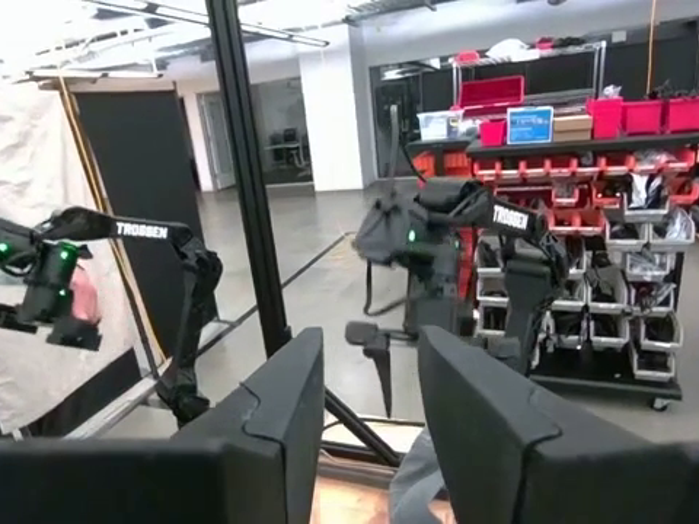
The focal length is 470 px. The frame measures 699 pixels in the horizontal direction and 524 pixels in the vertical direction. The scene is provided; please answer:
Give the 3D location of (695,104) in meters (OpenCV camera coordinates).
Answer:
(1.344, -0.616, 1.888)

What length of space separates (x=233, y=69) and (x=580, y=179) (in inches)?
73.07

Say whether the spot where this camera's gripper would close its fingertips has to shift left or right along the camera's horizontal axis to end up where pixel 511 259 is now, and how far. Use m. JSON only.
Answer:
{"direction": "right", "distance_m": 0.232}

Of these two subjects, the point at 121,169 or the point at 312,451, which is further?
the point at 121,169

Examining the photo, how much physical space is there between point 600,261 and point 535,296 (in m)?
1.79

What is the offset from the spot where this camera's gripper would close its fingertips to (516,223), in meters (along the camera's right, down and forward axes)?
(0.204, -0.068, 0.490)

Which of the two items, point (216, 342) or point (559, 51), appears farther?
point (559, 51)

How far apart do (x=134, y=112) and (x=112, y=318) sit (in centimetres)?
126.8

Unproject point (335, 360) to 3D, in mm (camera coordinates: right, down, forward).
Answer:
(-88, 605, 2884)

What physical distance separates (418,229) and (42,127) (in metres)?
2.39

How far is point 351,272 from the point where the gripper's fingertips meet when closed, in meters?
4.21

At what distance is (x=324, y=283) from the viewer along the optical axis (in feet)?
13.59

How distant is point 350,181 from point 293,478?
6.30 metres

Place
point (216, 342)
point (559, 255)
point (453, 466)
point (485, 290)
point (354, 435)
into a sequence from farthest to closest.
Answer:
1. point (216, 342)
2. point (485, 290)
3. point (354, 435)
4. point (559, 255)
5. point (453, 466)

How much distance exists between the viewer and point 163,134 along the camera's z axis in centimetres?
306.3

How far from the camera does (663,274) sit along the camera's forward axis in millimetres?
2098

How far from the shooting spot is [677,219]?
2025 millimetres

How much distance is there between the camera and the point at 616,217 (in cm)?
209.5

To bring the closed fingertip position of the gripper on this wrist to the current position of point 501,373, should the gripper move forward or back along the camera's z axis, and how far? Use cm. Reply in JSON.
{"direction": "back", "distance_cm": 3.0}

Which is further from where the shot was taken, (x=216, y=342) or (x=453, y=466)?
(x=216, y=342)

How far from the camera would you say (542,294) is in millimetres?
705

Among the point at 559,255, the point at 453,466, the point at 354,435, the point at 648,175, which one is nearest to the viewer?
the point at 453,466

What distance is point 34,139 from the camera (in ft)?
7.04

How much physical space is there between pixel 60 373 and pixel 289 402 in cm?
263.9

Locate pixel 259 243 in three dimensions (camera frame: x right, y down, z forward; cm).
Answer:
(-14.4, -2.9, 74.6)

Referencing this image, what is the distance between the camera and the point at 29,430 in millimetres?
2080

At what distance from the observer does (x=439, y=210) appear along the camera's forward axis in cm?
54.7
